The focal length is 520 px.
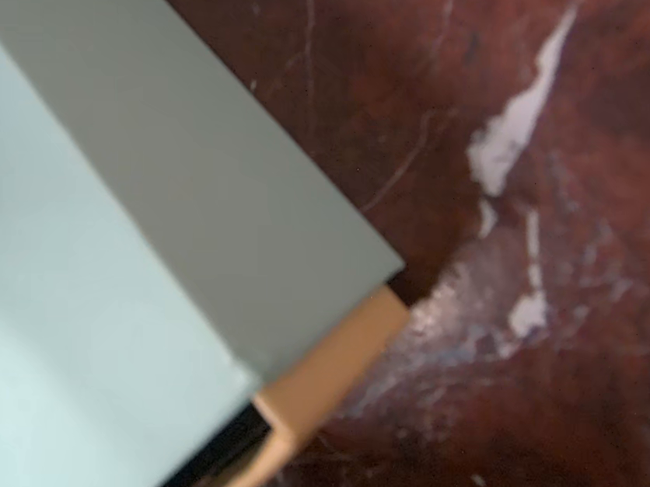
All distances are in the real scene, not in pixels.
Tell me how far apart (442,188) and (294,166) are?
1.9 centimetres

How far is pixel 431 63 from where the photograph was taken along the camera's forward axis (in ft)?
0.222

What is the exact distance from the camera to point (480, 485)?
8.0 cm

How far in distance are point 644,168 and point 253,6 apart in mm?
52

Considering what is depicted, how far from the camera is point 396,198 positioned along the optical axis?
0.074m

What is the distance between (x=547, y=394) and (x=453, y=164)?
0.029 meters

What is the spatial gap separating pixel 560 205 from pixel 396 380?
3.2 cm

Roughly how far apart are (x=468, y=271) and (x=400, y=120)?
20 millimetres

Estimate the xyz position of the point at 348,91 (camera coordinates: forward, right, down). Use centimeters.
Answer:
(7.3, 0.3, -2.0)

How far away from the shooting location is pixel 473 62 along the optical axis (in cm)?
6.6

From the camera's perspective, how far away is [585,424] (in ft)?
0.233

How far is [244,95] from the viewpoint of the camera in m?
0.078

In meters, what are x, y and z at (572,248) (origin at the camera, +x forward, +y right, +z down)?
(0.066, 0.027, 0.000)

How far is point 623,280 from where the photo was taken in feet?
0.213

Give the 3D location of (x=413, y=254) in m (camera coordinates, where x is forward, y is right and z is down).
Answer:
(0.075, 0.011, 0.001)

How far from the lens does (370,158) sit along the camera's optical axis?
0.074m

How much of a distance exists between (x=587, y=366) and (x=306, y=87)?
0.048 m

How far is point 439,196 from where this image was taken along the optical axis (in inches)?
2.82
